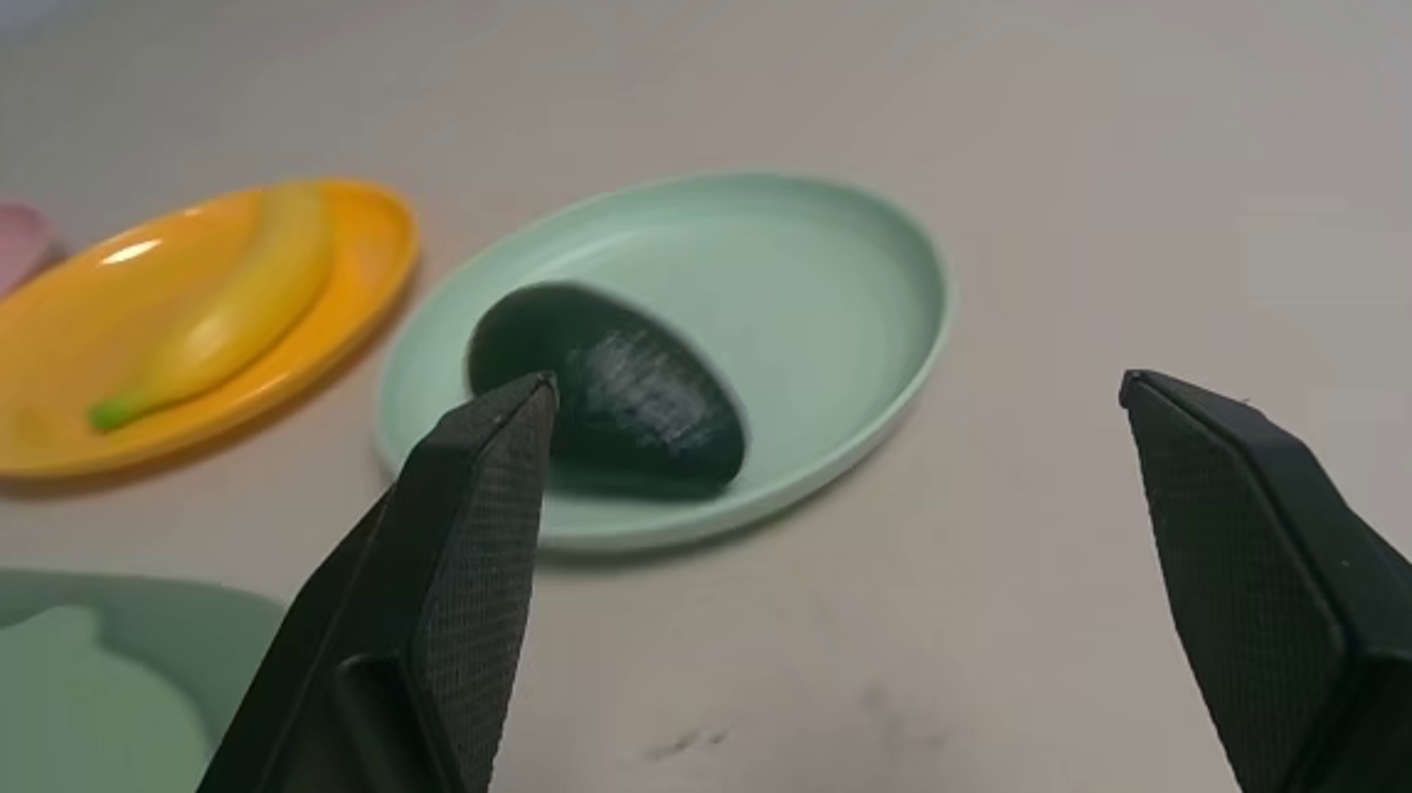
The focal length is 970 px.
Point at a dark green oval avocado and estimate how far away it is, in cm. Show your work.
Pixel: (644, 424)
Edges: (511, 293), (698, 496)
Size in pixels = √((698 − 511)² + (496 − 293)²) = 276 px
Actual size ≈ 7.6 cm
Distance = focal length × actual size / size in pixels = 970 × 7.6 / 276 = 26.7 cm
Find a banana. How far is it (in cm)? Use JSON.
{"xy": [272, 286], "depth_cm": 36.3}
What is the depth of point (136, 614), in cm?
27.3
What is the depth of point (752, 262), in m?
0.338
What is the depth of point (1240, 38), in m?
0.419
